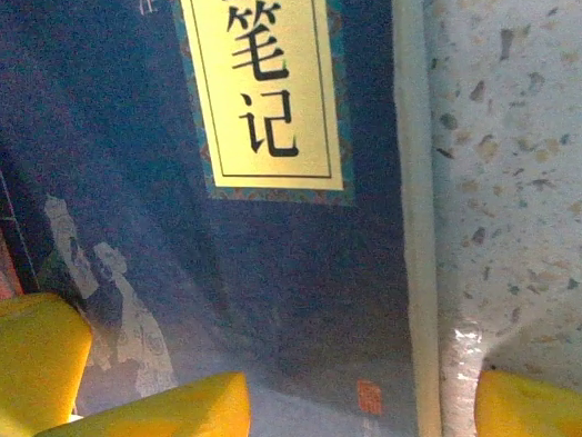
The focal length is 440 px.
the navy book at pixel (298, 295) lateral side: left
